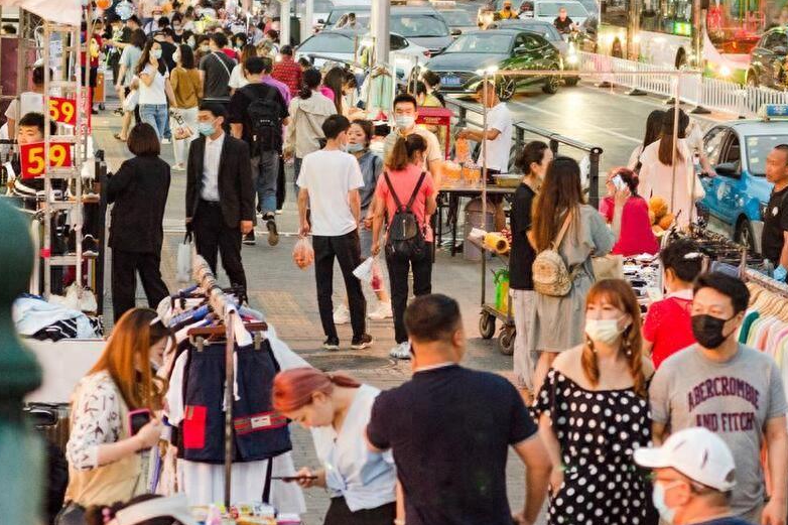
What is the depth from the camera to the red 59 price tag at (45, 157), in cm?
1352.3
